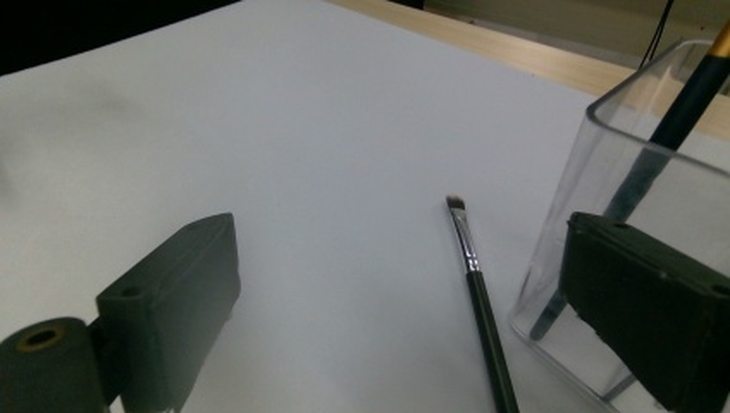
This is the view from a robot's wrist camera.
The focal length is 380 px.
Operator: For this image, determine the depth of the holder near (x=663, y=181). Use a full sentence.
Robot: The z-distance from the camera to the holder near (x=663, y=181) is 8.0 cm.
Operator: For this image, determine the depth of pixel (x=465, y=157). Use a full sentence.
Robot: The z-distance from the camera to pixel (x=465, y=157) is 23.3 cm.
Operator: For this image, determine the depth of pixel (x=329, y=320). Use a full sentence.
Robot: The z-distance from the camera to pixel (x=329, y=320) is 16.3 cm.
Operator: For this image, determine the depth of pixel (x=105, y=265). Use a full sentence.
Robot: The z-distance from the camera to pixel (x=105, y=265) is 19.3 cm.
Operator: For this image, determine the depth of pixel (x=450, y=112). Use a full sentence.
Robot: The z-distance from the camera to pixel (x=450, y=112) is 27.0 cm.
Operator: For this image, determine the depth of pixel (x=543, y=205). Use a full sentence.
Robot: The z-distance from the camera to pixel (x=543, y=205) is 20.0 cm.
